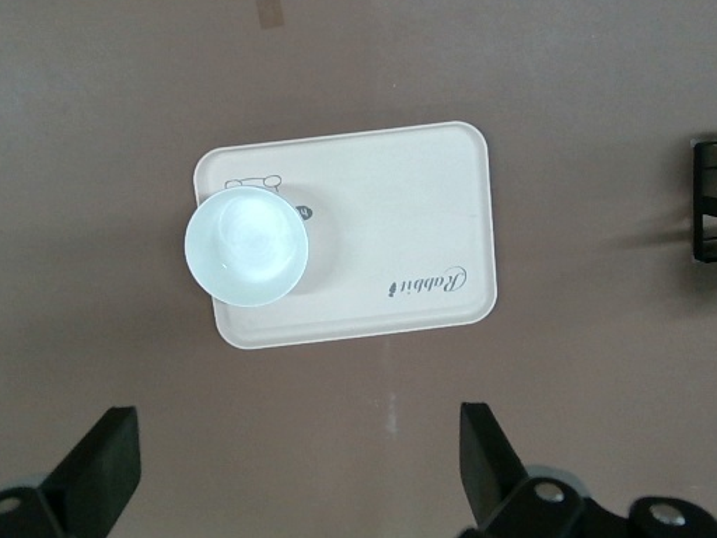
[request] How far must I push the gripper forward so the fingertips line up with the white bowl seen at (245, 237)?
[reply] Estimated 40.2cm.
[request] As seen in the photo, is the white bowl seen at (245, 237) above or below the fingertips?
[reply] In the photo, the white bowl seen at (245, 237) is above the fingertips.
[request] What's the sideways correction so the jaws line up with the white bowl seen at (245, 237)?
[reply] 8.4cm left.
